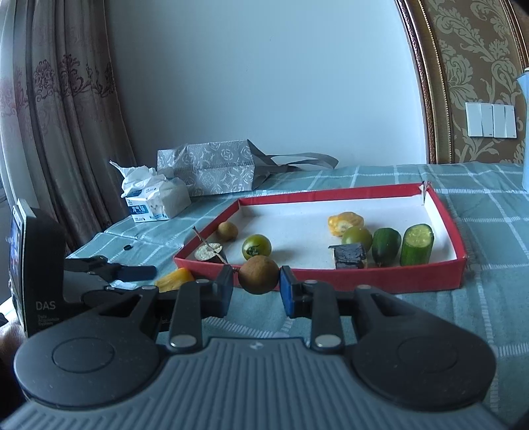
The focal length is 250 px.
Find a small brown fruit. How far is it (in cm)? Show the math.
Location: (260, 272)
Opposite edges: (246, 262), (273, 289)
Size in pixels = sqrt((273 - 246)^2 + (289 - 262)^2) = 38 px
Physical size ≈ 2.1 cm
Distance = focal length * physical size / size in pixels = 250 * 2.1 / 38 = 13.8 cm
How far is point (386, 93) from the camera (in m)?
0.566
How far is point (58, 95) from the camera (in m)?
0.690
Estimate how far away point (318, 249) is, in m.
0.286
